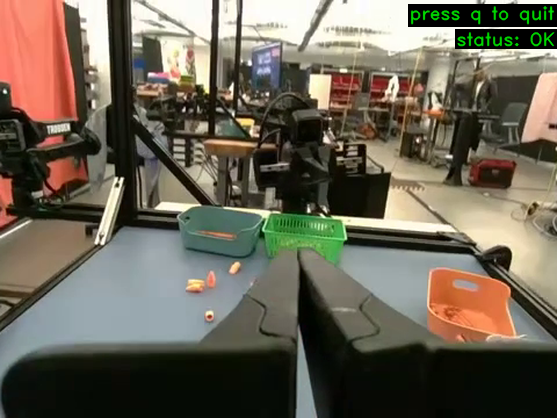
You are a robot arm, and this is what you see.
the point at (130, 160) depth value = 0.77 metres.
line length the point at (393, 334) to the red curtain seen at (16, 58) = 3.37 metres.
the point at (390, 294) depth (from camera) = 0.61 metres.
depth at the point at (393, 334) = 0.06 metres.
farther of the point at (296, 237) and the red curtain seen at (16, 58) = The red curtain seen at (16, 58).
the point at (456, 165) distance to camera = 4.91 metres.
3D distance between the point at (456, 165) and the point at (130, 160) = 4.90 metres.
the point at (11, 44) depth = 2.54 metres.
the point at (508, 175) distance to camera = 4.90 metres.
